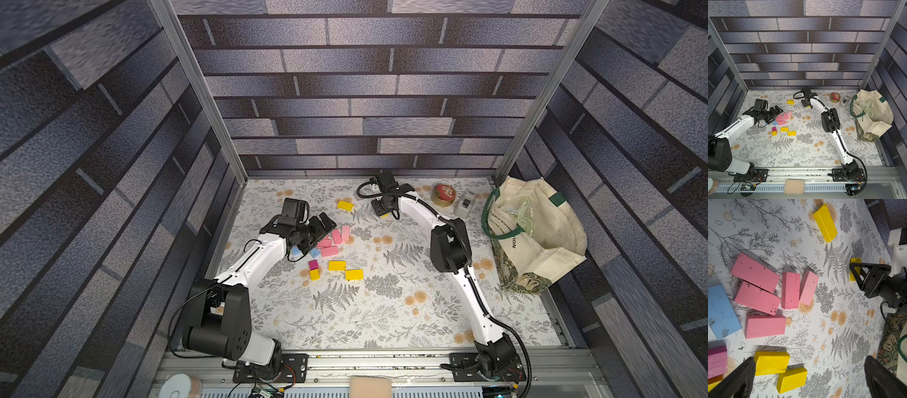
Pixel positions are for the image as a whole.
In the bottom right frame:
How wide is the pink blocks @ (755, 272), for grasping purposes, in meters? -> 0.028 meters
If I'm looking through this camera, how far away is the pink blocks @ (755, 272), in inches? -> 6.1 inches
